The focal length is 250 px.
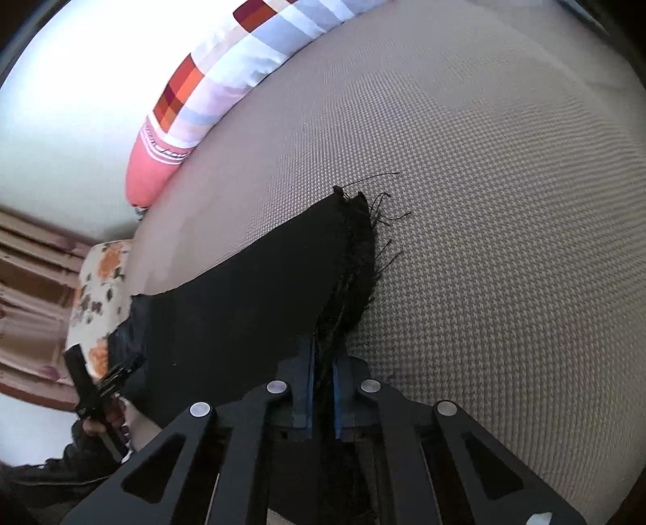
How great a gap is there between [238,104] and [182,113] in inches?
4.43

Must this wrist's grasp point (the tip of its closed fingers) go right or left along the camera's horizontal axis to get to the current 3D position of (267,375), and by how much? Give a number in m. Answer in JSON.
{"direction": "left", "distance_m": 0.036}

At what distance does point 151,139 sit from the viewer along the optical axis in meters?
0.404

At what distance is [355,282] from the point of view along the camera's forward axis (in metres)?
0.126

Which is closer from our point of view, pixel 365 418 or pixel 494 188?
pixel 365 418

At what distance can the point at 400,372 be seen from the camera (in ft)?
0.349

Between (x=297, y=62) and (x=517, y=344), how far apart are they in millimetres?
421

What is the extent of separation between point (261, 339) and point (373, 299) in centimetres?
8.2

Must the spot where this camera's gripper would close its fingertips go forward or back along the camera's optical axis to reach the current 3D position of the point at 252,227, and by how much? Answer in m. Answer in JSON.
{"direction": "forward", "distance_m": 0.085}

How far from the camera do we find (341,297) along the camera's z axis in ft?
0.418

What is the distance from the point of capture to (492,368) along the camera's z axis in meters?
0.082

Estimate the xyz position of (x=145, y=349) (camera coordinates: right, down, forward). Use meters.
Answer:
(-0.301, 0.128, 0.336)

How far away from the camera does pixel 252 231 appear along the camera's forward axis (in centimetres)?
21.3

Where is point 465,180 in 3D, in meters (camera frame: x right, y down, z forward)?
(0.075, -0.050, 0.108)

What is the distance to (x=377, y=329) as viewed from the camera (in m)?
0.120

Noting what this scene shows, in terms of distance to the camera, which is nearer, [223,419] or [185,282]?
[223,419]

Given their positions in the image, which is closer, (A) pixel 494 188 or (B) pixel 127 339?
(A) pixel 494 188

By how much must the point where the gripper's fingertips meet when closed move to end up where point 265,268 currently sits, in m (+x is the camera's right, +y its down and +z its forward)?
(-0.040, -0.041, 0.042)

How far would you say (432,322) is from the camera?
104mm

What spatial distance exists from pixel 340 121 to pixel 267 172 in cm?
8.7

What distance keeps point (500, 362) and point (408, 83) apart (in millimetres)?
198

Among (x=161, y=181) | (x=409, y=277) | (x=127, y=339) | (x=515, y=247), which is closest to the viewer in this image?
(x=515, y=247)

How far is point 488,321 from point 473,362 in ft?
0.062

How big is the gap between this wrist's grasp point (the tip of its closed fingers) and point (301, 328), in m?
0.019

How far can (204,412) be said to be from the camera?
0.204 feet

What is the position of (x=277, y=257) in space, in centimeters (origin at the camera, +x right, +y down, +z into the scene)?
(-2.9, -1.2, 16.5)

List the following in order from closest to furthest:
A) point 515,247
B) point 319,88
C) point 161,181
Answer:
point 515,247 < point 319,88 < point 161,181
